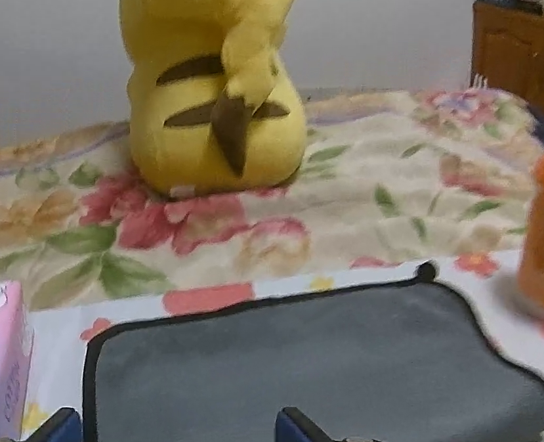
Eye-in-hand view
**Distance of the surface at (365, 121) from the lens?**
The surface at (365, 121) sits about 85.4 centimetres away.

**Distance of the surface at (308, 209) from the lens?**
The surface at (308, 209) sits about 58.5 centimetres away.

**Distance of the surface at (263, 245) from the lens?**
The surface at (263, 245) sits about 51.1 centimetres away.

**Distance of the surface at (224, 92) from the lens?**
The surface at (224, 92) sits about 53.9 centimetres away.

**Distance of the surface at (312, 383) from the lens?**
The surface at (312, 383) sits about 30.1 centimetres away.

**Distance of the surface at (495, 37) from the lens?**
The surface at (495, 37) sits about 163.9 centimetres away.

